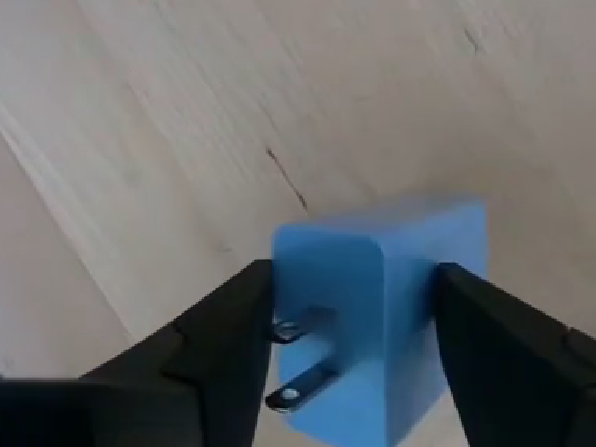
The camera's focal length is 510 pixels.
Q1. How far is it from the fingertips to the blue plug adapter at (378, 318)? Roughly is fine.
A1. 0.02 m.

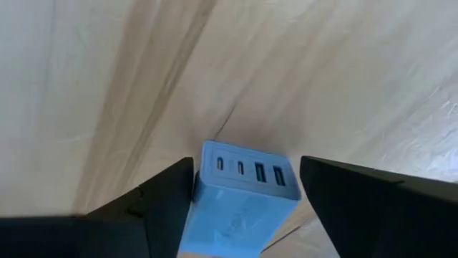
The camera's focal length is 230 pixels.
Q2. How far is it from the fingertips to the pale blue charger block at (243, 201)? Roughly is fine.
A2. 0.02 m.

